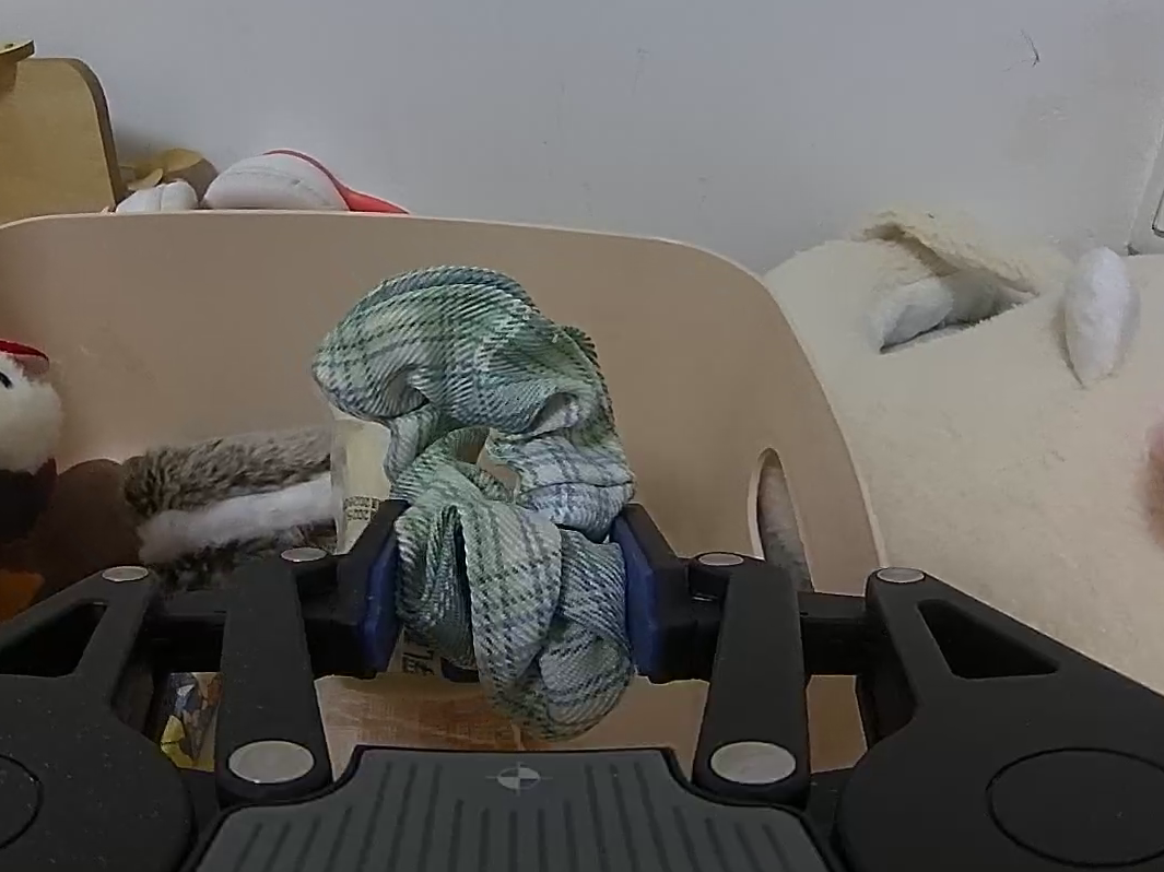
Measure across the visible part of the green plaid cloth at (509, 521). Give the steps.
Actual span ≈ 8.1 cm
Opposite edges: (421, 270), (583, 729)
Span in the image = √((583 − 421)² + (729 − 270)²) = 487 px
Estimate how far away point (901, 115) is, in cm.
36.4
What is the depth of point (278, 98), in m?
0.439
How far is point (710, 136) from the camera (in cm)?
39.6
